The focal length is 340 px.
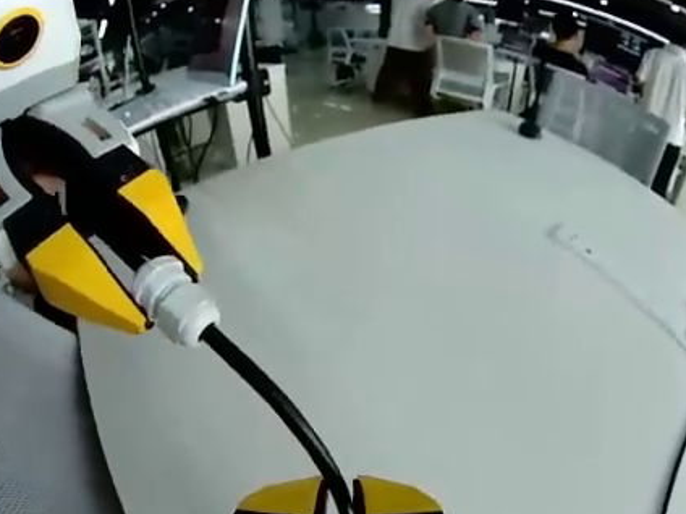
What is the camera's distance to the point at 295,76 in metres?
4.481

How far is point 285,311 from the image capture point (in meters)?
0.317

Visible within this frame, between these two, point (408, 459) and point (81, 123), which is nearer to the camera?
point (81, 123)

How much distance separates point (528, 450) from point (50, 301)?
11.84 inches

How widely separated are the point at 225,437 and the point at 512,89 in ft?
12.549

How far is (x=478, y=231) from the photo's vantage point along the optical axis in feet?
1.373

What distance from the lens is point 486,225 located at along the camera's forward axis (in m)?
0.432

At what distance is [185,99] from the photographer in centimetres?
46.9

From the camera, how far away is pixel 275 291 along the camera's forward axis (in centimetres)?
33.6

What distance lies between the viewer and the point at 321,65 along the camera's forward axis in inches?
170.37

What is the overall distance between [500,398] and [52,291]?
294 mm

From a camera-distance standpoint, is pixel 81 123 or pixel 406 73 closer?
pixel 81 123

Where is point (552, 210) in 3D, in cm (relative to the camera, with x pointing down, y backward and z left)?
(-8.7, -47.9, -33.7)

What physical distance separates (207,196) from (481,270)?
40.5 centimetres

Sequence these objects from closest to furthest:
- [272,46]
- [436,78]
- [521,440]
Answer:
[521,440] < [436,78] < [272,46]

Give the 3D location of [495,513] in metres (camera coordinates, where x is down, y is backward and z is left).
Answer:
(0.168, -0.168, -0.109)

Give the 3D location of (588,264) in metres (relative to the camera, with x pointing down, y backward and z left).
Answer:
(-0.005, -0.377, -0.330)

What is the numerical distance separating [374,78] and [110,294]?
407.5cm

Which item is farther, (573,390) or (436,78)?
(436,78)

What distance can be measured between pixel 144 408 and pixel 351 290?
22.3 cm

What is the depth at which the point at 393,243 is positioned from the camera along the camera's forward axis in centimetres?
39.7

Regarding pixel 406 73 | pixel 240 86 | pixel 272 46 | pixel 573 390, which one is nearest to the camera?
pixel 573 390

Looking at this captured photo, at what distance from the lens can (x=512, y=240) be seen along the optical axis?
40.8cm
